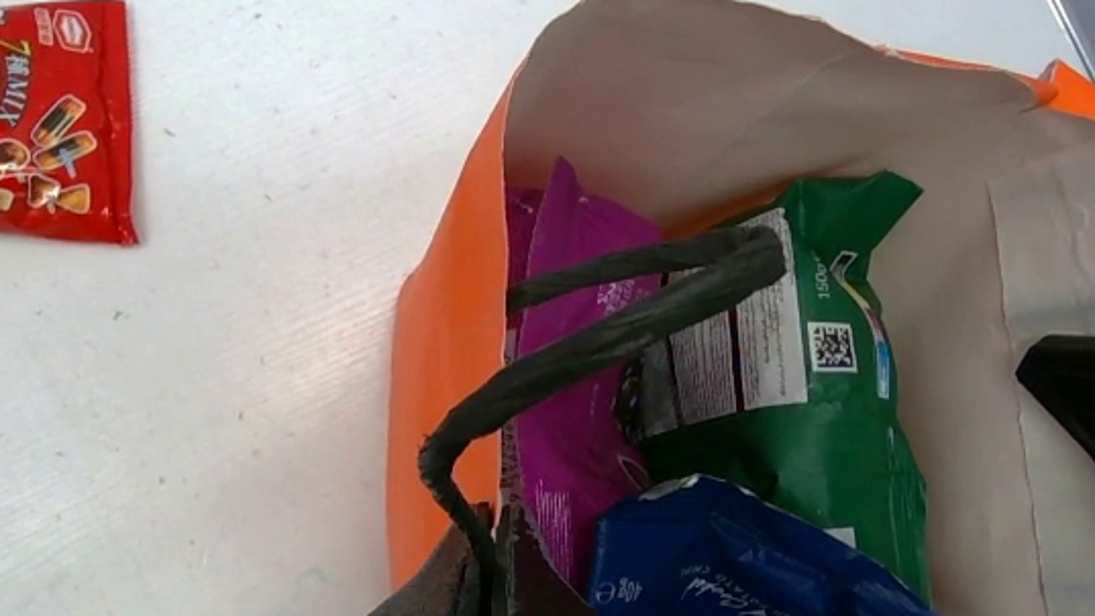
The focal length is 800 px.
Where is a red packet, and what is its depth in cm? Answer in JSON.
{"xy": [7, 100], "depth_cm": 32.8}
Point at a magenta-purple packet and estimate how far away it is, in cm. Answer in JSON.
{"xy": [578, 459], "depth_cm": 19.7}
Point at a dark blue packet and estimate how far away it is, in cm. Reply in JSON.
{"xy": [718, 586], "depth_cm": 20.8}
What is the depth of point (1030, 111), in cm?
19.4
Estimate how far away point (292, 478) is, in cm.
37.0
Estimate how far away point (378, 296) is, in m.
0.39
